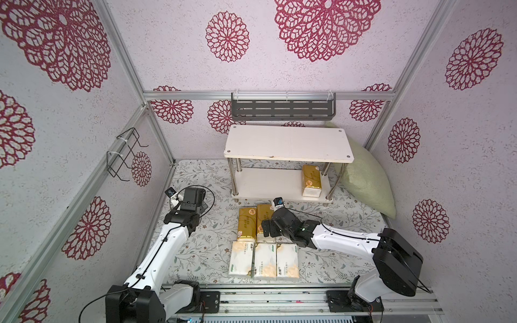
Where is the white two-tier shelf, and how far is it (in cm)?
(331, 144), 81.3 cm
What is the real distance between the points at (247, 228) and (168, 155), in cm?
70.8
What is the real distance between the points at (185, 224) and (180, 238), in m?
0.04
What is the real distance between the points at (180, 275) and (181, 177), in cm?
54.3
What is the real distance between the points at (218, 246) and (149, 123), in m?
0.72
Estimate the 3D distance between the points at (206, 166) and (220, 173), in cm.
11.1
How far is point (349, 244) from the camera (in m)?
0.52
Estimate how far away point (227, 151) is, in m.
0.79
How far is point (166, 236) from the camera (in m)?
0.51
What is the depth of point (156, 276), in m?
0.43
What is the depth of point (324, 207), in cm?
103.1
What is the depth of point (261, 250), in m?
0.84
